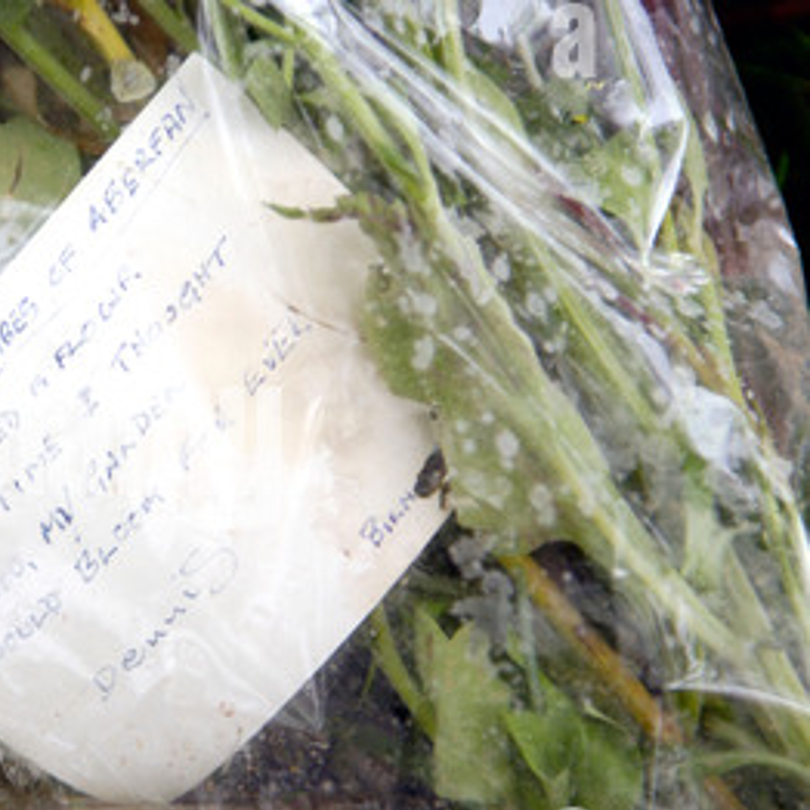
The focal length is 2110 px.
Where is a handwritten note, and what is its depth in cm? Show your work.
Location: (137, 468)
Edges: (1, 740), (298, 146)
Size in the image = sqrt((298 - 1)^2 + (740 - 146)^2) = 664 px
Real size: about 11.6 cm
Distance from the camera = focal length * real size / size in the image = 2110 * 11.6 / 664 = 36.9 cm
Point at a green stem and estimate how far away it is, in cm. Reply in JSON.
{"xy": [57, 75], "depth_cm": 36.8}
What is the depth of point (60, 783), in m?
0.40
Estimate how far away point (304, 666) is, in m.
0.38
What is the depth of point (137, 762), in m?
0.39
